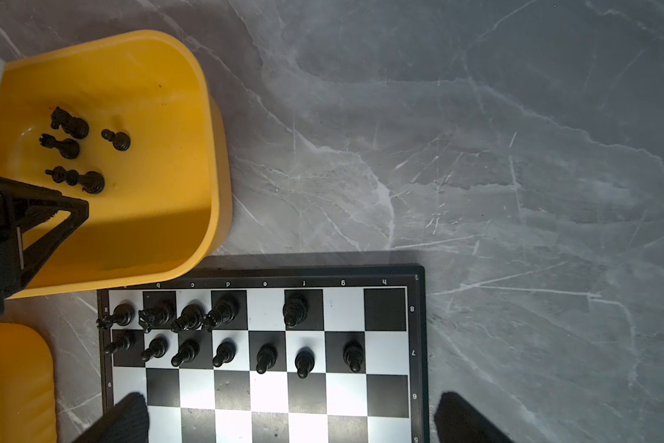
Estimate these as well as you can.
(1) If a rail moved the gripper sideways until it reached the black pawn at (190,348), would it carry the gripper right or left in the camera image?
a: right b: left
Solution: b
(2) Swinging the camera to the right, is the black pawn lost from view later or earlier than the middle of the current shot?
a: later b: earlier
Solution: b
